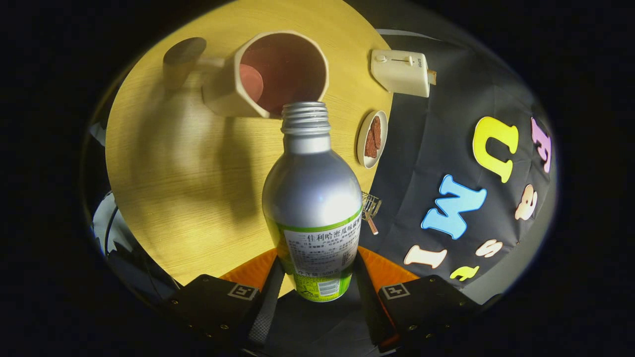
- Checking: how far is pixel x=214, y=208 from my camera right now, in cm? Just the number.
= 18.6
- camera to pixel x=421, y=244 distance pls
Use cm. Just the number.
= 72.9
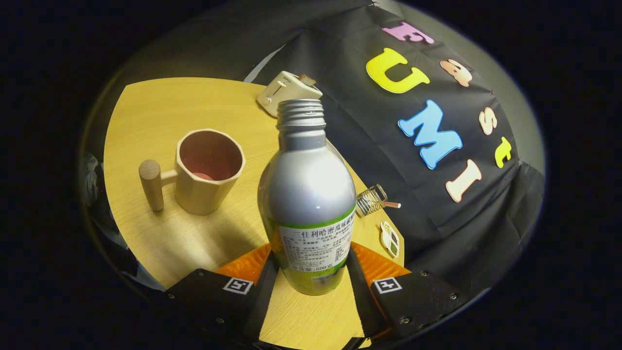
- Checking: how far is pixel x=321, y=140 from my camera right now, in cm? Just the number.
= 8.7
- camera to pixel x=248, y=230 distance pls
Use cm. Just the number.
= 21.2
